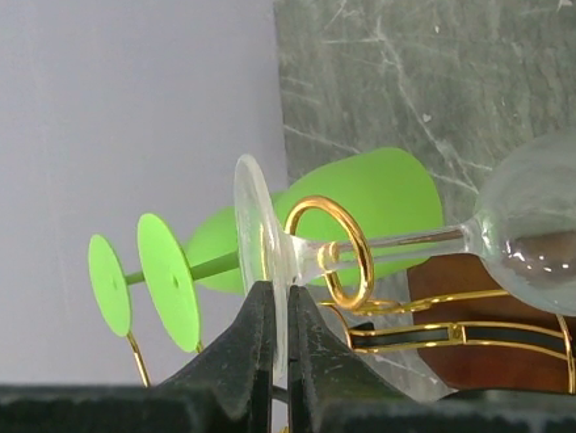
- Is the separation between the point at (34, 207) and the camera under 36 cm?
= No
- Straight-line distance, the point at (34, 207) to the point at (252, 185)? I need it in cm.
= 44.6
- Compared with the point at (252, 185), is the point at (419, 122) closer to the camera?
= No
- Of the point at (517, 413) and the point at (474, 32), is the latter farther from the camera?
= Yes
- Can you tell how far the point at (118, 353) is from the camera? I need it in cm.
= 59.7
